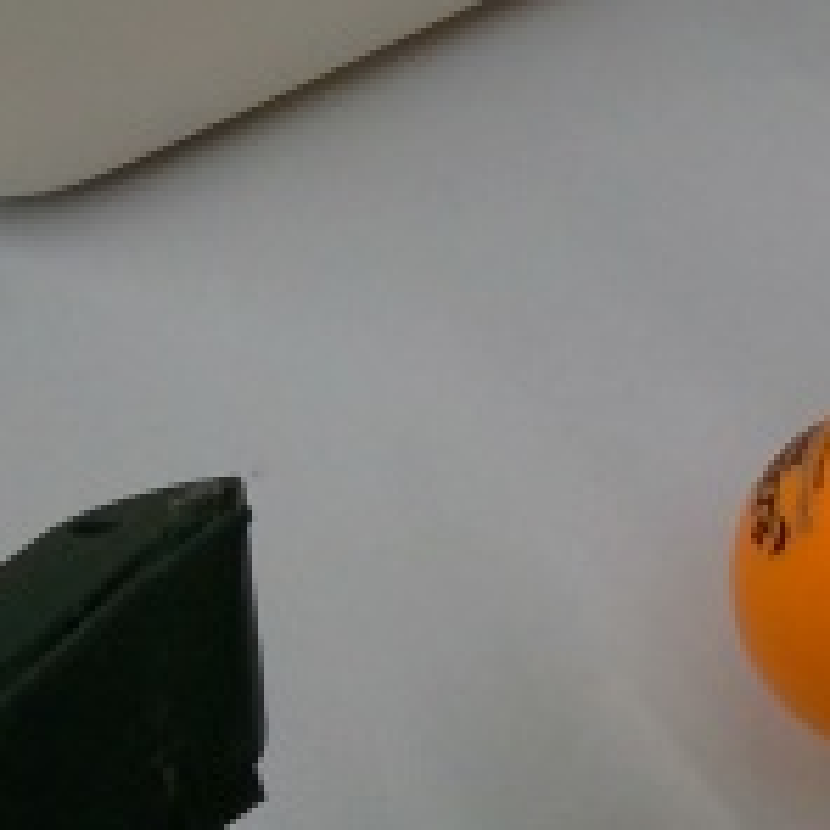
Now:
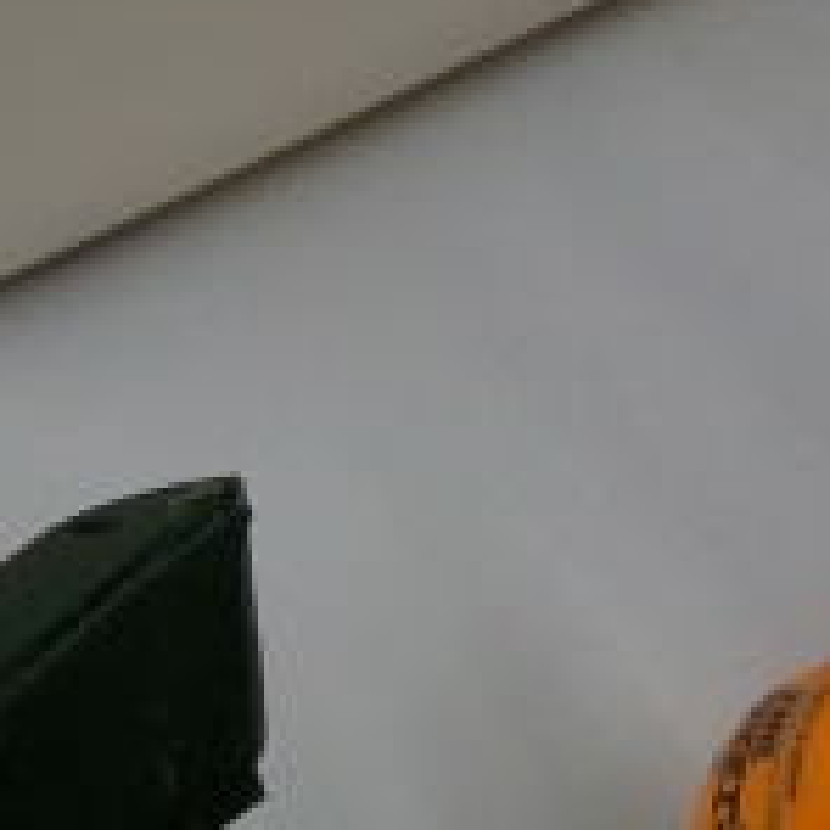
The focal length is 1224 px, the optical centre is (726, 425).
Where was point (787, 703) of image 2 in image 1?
[812, 432]
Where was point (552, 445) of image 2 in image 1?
[598, 296]
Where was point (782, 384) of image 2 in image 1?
[795, 245]
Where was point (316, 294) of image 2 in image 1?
[386, 180]
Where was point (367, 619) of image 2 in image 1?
[445, 432]
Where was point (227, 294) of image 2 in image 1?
[307, 181]
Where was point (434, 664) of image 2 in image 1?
[505, 465]
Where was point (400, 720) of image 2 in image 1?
[478, 508]
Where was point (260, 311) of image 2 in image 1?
[337, 194]
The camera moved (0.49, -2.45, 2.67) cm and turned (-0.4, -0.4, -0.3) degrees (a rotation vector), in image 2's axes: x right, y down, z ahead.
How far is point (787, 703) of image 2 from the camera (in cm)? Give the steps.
Same point in image 1: (812, 432)
Lens distortion: small
Corrected for the turn = (812, 432) rotated by (0.4, 0.4, 0.3) degrees = (821, 424)
Disparity in y = 424 − 703 = -279 px
Pixels from centre = 424 − 425 = -1 px
Depth = (focal length × move down − pixels from centre × move ahead) ÷ disparity = (1224 × (-2.45) − (-1) × 2.67) ÷ (-279) = (-2998.8 − (-2.67)) ÷ (-279) = -2996.13 ÷ (-279) = 10.7 cm
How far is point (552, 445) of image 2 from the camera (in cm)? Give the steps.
Same point in image 1: (598, 296)
Lens distortion: small
Corrected for the turn = (598, 296) rotated by (0.4, 0.4, 0.3) degrees = (607, 287)
Disparity in y = 287 − 445 = -158 px
Pixels from centre = 287 − 425 = -138 px
Depth = (focal length × move down − pixels from centre × move ahead) ÷ disparity = (1224 × (-2.45) − (-138) × 2.67) ÷ (-158) = (-2998.8 − (-368.46)) ÷ (-158) = -2630.34 ÷ (-158) = 16.6 cm
